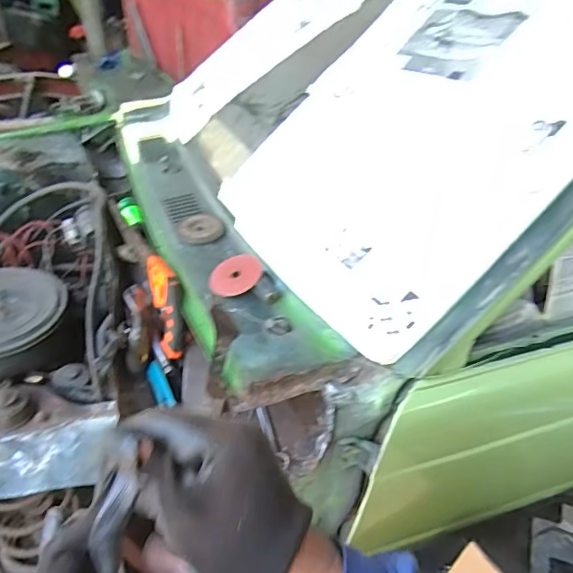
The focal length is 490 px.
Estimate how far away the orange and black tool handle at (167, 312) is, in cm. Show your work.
Opposite edges: (155, 254), (176, 360)
Real size ≈ 18.2 cm
Size in pixels = √((176 − 155)² + (360 − 254)²) = 108 px
Depth = focal length × real size / size in pixels = 490 × 18.2 / 108 = 82.6 cm
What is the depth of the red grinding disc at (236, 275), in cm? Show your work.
Opposite edges: (209, 276), (262, 276)
Real size ≈ 8.7 cm
Size in pixels = 262 − 209 = 53 px
Depth = focal length × real size / size in pixels = 490 × 8.7 / 53 = 80.4 cm
